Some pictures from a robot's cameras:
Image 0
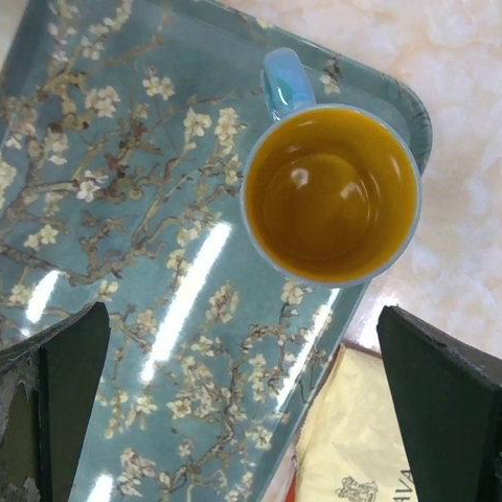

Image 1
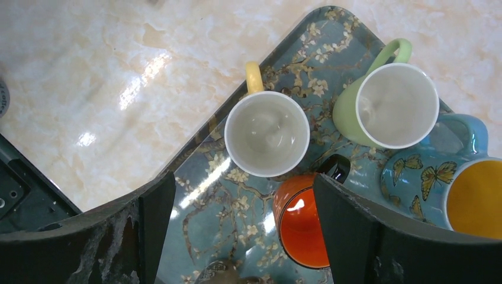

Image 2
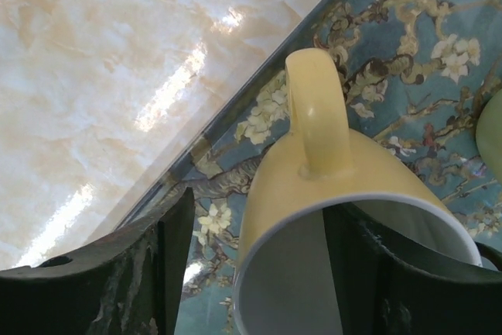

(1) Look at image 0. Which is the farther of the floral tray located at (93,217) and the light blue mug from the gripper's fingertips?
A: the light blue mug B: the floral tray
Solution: B
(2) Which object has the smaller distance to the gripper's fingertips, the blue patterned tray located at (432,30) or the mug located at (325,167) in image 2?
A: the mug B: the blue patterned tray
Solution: A
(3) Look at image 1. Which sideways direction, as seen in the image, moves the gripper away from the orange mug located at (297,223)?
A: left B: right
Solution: A
